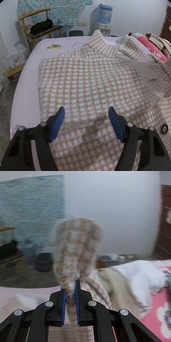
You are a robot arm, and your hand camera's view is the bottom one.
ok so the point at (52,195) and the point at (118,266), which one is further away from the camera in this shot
point at (52,195)
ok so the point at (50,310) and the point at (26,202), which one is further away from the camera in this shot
point at (26,202)
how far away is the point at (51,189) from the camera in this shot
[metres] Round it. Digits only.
1.3
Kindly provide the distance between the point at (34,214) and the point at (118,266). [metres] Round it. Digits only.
1.4
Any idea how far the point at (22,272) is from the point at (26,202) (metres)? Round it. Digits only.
1.1
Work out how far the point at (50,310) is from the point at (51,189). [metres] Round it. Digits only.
1.7
